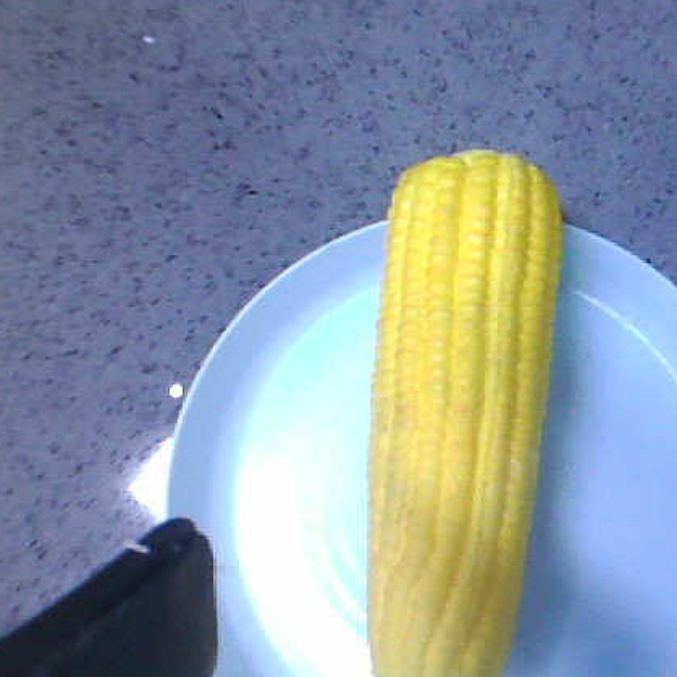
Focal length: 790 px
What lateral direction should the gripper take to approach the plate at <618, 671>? right
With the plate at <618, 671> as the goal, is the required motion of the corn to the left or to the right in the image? right
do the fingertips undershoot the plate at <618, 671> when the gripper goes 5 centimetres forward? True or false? true
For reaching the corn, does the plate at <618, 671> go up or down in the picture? up
